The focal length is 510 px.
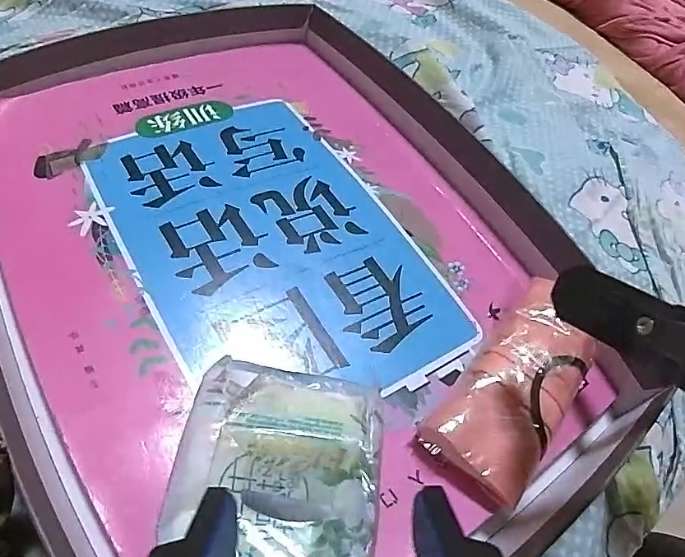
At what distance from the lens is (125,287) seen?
17.4 cm

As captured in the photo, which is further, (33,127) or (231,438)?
(33,127)

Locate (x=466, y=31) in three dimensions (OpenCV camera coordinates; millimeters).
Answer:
(106, -218, 393)

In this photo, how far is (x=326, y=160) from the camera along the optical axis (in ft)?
0.796

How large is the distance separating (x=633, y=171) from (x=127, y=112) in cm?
33.7

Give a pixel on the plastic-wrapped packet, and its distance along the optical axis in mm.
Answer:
(289, 502), 122 mm

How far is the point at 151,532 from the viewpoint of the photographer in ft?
0.418

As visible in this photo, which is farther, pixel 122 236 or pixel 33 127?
pixel 33 127

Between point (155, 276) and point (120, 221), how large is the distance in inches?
1.28

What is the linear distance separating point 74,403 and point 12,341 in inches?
1.40

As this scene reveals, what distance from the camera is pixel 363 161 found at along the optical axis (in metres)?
0.250

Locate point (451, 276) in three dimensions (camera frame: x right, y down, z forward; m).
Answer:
(0.048, -0.002, 0.219)

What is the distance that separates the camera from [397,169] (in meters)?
0.253

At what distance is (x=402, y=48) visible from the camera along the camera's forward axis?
32.5cm

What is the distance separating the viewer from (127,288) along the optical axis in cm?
17.4

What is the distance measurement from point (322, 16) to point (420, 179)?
0.135 m

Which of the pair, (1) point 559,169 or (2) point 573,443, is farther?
(1) point 559,169

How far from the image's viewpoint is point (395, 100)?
27.2 cm
